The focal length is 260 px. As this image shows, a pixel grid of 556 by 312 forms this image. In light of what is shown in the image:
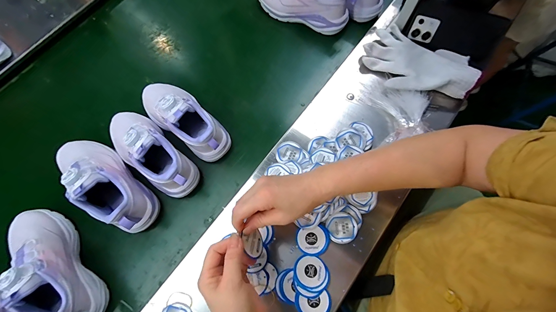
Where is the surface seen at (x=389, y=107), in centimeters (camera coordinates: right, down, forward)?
(20.7, -8.9, 47.8)

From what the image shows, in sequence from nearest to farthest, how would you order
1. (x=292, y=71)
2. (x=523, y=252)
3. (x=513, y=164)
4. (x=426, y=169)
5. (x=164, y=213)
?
1. (x=523, y=252)
2. (x=513, y=164)
3. (x=426, y=169)
4. (x=164, y=213)
5. (x=292, y=71)

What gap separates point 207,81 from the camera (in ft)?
1.793

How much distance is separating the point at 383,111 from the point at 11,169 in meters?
0.733

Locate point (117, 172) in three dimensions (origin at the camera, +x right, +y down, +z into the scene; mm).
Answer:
(-267, 28, 428)

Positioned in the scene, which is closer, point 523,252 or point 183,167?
point 523,252

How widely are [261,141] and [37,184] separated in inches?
17.29

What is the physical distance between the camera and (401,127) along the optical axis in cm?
45.9

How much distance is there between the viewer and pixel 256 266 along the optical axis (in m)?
0.406

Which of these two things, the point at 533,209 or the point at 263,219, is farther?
the point at 263,219

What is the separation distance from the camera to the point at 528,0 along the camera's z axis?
0.779 meters

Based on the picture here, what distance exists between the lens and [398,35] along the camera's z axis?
53.4 centimetres

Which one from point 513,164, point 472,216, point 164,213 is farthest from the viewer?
point 164,213

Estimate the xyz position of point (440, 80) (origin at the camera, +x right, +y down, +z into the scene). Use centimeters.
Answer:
(29.7, -13.7, 47.0)

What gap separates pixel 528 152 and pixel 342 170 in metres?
0.179

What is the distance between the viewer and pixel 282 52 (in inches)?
22.46

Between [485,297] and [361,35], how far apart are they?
57.3cm

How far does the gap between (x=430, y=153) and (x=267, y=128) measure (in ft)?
0.968

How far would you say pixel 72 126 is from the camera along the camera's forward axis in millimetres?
549

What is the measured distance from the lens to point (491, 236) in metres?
0.257

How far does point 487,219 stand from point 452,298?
0.094 m

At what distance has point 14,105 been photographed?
0.548 m

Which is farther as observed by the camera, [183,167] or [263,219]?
[183,167]
